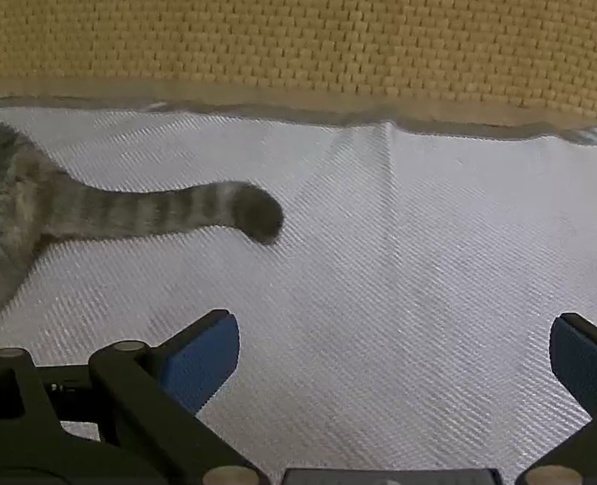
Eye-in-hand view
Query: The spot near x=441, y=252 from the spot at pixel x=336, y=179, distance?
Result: 14 centimetres
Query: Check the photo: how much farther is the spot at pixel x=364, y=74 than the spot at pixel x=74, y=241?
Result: 15 centimetres
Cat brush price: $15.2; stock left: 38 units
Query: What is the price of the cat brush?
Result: The cat brush costs $15.2.
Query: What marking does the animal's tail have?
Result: The tail has darker bands across it and a dark tip.
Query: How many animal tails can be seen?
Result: There is one animal tail in view.
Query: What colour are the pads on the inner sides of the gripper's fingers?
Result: Dark blue
